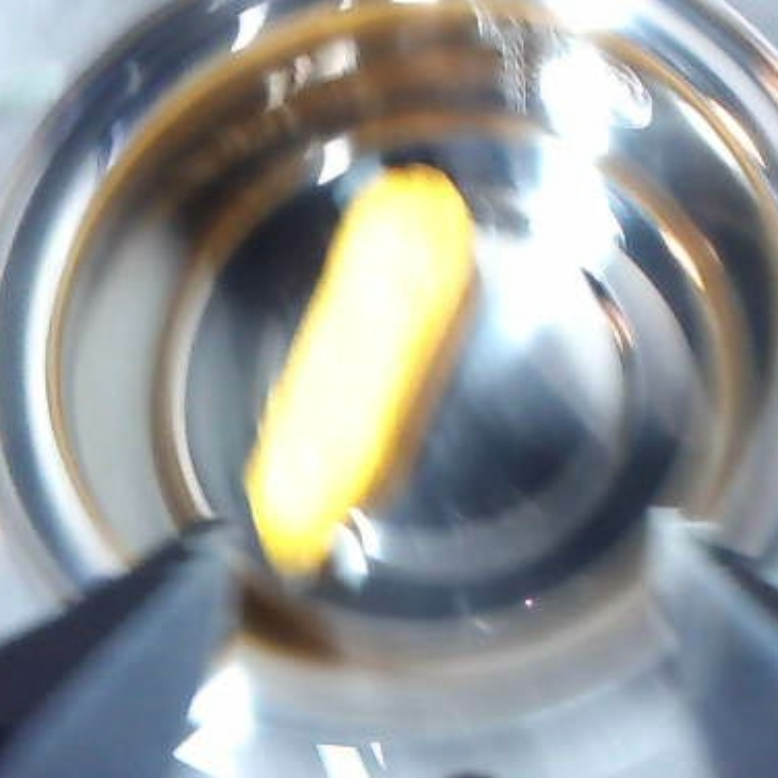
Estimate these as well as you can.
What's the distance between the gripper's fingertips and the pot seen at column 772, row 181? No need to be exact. 0.18 m
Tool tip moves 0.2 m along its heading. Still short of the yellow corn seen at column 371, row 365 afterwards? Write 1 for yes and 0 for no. 0
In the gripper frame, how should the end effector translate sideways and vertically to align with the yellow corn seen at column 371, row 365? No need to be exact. Left by 0.03 m, down by 0.03 m
